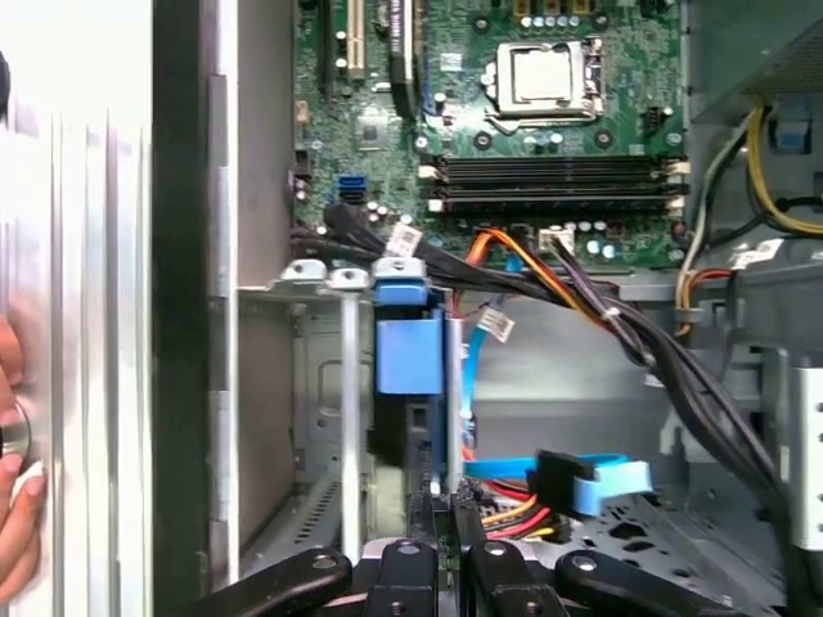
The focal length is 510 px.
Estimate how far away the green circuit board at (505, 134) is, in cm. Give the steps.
Real size ≈ 24.3 cm
Edge pixels: (296, 134), (684, 134)
Apparent size = 684 − 296 = 388 px
Depth = focal length × real size / apparent size = 510 × 24.3 / 388 = 31.9 cm
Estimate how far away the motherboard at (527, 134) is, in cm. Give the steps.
Real size ≈ 24.4 cm
Edge pixels: (295, 134), (684, 134)
Apparent size = 684 − 295 = 389 px
Depth = focal length × real size / apparent size = 510 × 24.4 / 389 = 32.0 cm
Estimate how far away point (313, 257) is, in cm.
31.8
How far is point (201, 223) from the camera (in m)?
0.166
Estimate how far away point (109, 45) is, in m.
0.352
